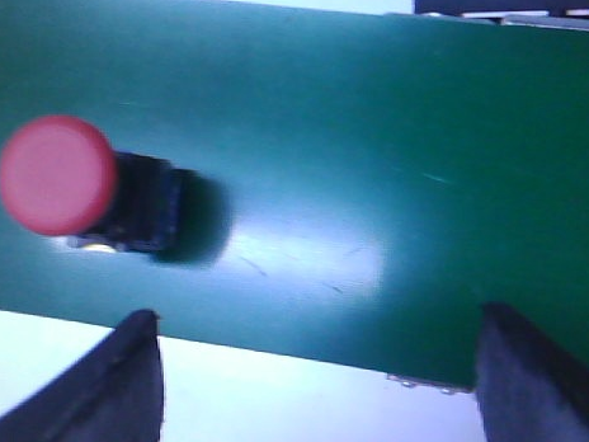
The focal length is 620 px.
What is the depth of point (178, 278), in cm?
26.0
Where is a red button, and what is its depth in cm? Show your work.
Position in the image: (59, 164)
Edge pixels: (57, 116), (57, 234)
Size in pixels = 234 - 116 = 118 px
Actual size ≈ 3.9 cm
Depth = focal length · actual size / size in pixels = 620 · 3.9 / 118 = 20.5 cm
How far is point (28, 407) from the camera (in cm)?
8.0
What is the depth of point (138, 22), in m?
0.28
